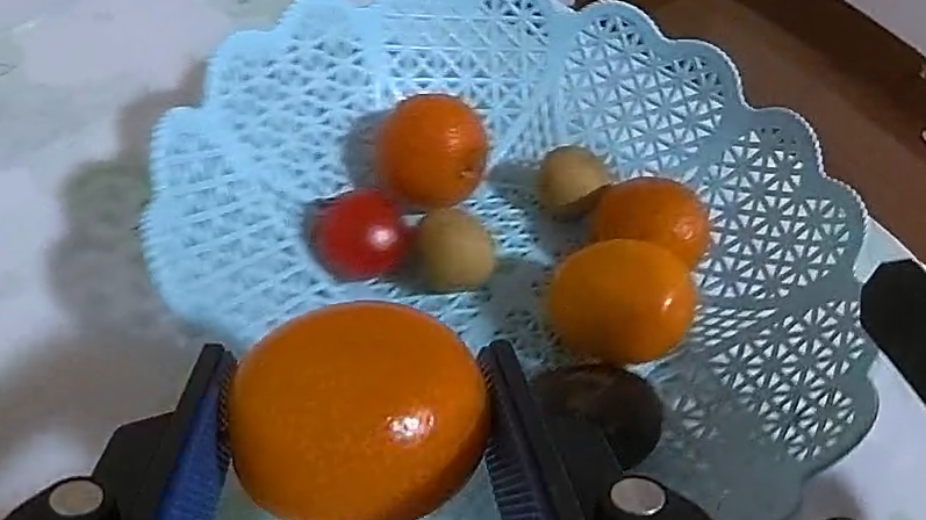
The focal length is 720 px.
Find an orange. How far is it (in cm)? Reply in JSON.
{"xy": [360, 405], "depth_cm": 9.6}
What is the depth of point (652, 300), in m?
0.179
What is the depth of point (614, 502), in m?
0.073
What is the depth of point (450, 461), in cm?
9.7
